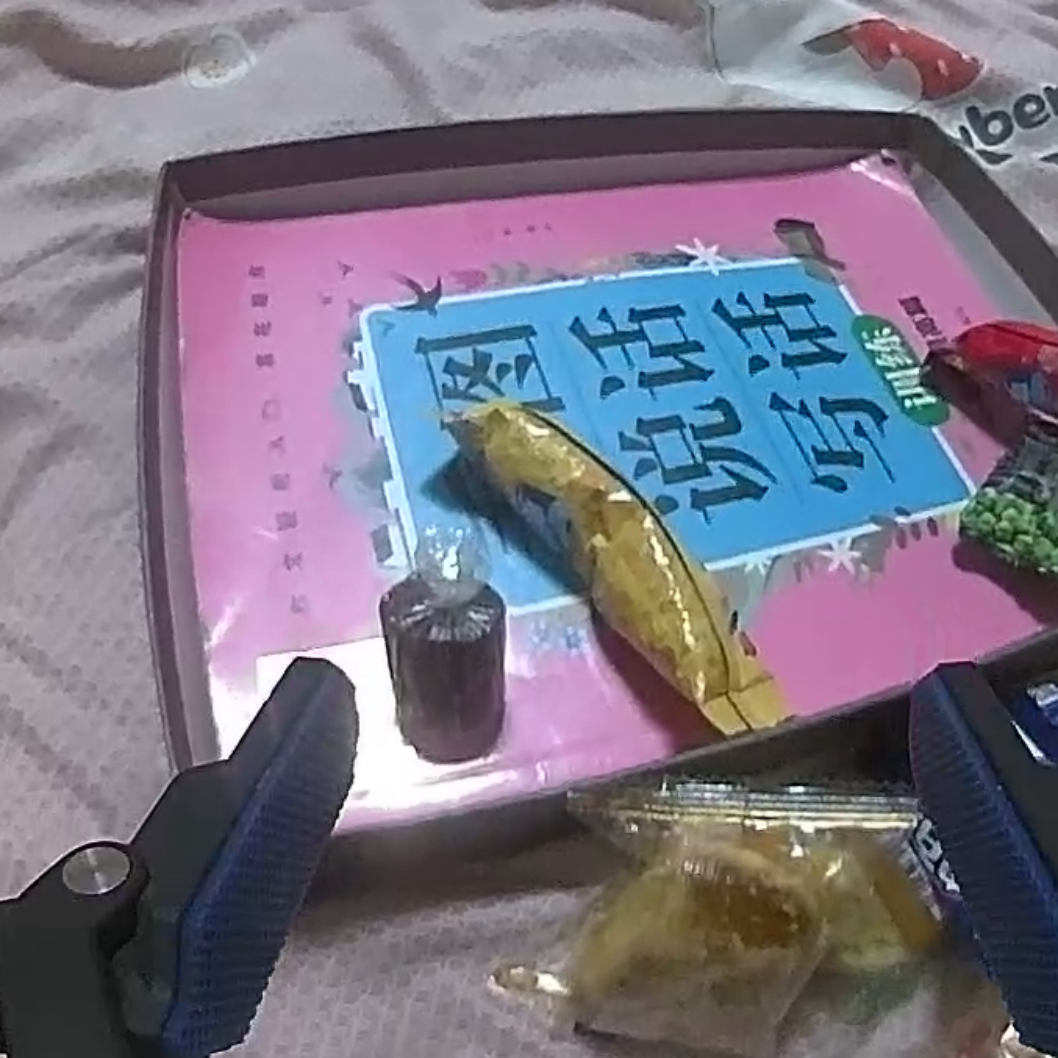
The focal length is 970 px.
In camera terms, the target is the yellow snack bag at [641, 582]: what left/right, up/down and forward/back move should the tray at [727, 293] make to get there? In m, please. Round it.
left 0.03 / down 0.08 / back 0.11
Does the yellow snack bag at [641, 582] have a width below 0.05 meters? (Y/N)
Y.
